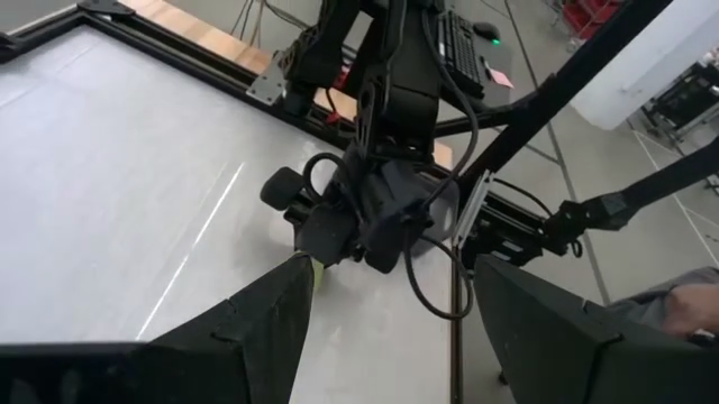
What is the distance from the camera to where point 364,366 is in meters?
0.451

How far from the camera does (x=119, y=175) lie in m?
0.463

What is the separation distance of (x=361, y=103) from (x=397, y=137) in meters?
0.051

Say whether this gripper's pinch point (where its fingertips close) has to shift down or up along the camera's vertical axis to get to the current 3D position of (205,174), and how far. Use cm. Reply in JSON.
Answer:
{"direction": "up", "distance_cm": 6.3}

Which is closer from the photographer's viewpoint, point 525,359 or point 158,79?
point 525,359

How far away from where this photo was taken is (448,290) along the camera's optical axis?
58.2 centimetres

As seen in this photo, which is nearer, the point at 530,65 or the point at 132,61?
the point at 132,61

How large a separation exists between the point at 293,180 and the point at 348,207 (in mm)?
93

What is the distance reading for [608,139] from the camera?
3729 mm

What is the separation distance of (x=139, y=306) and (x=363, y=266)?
286 mm

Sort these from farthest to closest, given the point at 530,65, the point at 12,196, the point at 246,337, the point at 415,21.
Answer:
the point at 530,65
the point at 12,196
the point at 415,21
the point at 246,337

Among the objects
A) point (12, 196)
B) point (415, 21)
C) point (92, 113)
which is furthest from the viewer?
point (92, 113)

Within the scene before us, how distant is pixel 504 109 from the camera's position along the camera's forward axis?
0.579 metres

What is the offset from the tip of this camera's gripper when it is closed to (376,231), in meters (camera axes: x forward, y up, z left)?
(0.223, -0.005, -0.003)

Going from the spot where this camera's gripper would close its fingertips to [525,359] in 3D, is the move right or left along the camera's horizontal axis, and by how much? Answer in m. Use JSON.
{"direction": "right", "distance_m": 0.025}

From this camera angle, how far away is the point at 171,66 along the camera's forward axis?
616mm

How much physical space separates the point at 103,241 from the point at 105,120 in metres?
0.195

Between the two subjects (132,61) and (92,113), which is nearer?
(92,113)

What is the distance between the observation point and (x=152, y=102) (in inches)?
21.81

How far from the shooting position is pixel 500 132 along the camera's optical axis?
64.4cm

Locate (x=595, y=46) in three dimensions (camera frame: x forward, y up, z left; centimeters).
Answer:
(48.1, 21.2, -31.1)

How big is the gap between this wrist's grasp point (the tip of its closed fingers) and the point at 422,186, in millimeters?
227

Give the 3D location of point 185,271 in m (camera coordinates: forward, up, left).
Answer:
(0.428, -0.078, 0.209)

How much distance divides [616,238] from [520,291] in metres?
3.148

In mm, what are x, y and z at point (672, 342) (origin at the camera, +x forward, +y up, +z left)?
(59, -23, -51)

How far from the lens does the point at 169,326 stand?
1.268ft

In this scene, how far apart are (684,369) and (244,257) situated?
469mm
